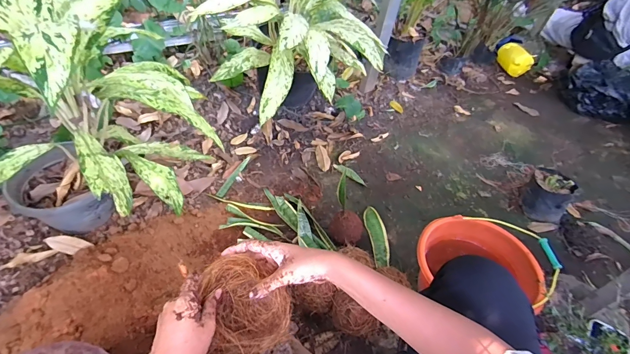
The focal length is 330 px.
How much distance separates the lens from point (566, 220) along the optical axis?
108.4 cm

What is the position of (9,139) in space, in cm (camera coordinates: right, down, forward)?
(-97.7, -12.1, 105.2)

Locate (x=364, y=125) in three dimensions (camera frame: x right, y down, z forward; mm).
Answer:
(206, -214, 1373)

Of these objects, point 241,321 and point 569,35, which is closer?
point 241,321

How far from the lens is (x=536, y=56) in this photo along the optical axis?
1.705m

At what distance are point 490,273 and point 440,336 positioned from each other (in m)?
0.147

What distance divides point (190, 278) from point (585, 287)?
94.9cm

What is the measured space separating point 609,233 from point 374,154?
78.2 centimetres

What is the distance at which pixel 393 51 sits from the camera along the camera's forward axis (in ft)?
4.770

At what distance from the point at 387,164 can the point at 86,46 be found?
37.66 inches

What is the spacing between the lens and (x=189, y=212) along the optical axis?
103.1cm

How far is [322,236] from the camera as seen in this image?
98.9cm

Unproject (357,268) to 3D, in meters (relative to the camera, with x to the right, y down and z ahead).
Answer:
(0.054, 0.118, 0.420)

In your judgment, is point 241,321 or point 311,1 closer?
point 241,321

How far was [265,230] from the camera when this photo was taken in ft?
3.269

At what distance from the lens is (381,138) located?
131.4 centimetres

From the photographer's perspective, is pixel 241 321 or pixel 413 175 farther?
pixel 413 175

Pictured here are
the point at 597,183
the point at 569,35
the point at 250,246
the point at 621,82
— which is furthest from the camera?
the point at 569,35

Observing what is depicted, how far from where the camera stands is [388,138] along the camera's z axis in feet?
4.347

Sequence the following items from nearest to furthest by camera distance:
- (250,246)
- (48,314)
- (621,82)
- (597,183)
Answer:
(250,246) → (48,314) → (597,183) → (621,82)

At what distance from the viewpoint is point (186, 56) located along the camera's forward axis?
1329 mm

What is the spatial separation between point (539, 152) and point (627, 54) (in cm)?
66.7

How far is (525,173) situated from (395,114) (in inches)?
21.56
